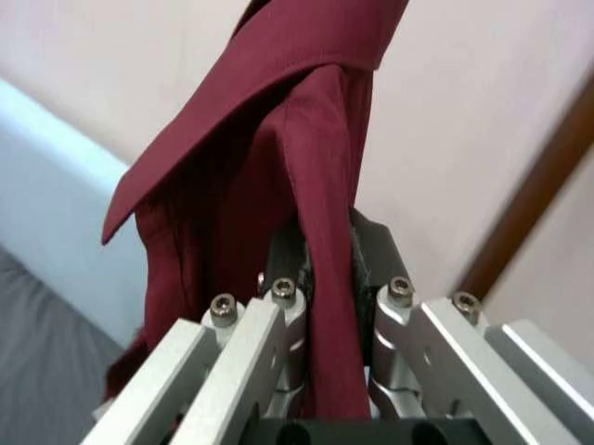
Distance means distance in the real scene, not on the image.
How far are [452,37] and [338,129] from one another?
485 millimetres

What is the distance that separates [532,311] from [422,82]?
14.62 inches

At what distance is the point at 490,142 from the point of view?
0.503 metres

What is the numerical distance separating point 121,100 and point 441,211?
80.8cm

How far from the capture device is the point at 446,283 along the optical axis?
1.951 ft

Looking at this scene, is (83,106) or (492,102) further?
(83,106)

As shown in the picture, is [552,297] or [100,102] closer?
[552,297]

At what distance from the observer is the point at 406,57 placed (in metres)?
0.517

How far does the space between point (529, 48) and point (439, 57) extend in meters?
0.124

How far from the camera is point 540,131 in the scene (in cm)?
47.3

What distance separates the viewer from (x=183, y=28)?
668 millimetres

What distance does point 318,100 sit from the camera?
0.114 metres

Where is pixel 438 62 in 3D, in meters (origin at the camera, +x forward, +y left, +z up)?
(0.501, -0.242, 0.204)

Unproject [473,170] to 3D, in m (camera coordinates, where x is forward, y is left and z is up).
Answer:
(0.524, -0.314, 0.071)

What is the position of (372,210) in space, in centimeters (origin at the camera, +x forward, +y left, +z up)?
(61.7, -16.1, 2.1)

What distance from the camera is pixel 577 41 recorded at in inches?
16.95

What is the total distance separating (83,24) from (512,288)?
108.4 cm

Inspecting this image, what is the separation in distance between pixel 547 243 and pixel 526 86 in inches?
8.01

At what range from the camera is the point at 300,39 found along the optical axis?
12.1 cm

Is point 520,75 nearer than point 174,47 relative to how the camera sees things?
Yes

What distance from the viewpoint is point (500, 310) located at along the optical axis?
0.569 meters
